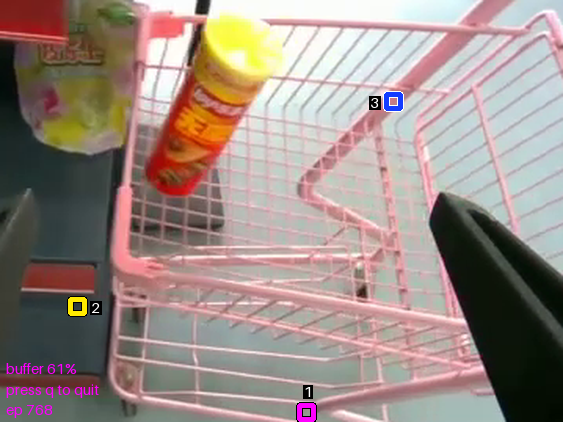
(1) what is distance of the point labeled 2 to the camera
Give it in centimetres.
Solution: Approx. 94.3 centimetres
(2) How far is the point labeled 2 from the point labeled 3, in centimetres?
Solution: Approx. 66.4 centimetres
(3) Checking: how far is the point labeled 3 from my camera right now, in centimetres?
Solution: Approx. 73.5 centimetres
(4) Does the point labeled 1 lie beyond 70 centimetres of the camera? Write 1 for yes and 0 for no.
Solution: 1
